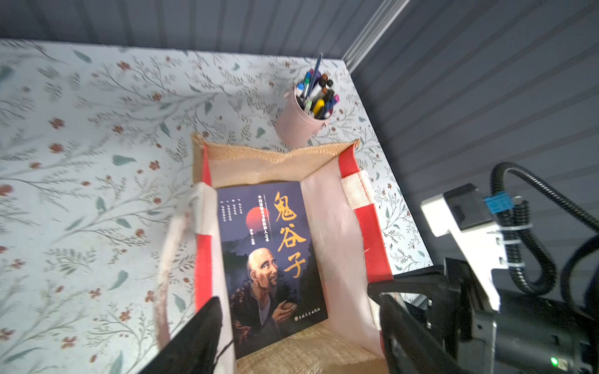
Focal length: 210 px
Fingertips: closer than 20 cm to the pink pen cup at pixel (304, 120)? nope
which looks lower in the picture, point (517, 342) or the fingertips point (517, 342)
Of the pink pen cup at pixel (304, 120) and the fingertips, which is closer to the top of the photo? the pink pen cup at pixel (304, 120)
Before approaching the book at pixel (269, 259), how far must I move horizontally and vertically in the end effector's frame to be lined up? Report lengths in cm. left: 4.2 and down: 13.4
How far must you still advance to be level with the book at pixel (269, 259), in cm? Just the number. 16.1
